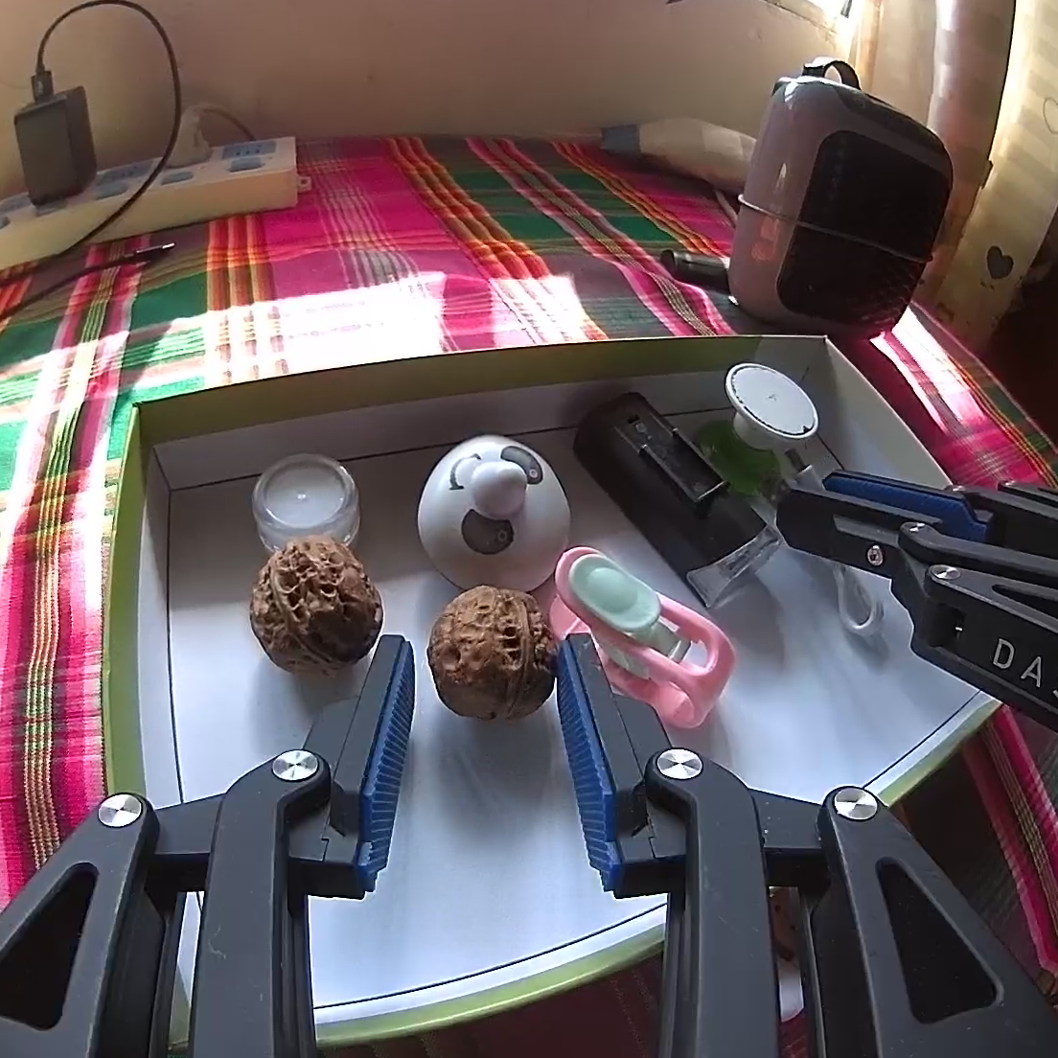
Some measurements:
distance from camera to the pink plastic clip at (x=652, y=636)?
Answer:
12.6 cm.
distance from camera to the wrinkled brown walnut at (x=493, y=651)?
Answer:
11.4 cm.
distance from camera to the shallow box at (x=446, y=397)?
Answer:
16.7 cm.
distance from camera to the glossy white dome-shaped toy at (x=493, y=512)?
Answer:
14.4 cm.
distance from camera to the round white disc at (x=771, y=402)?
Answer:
17.0 cm.
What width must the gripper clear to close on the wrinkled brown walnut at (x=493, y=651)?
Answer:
2.6 cm.
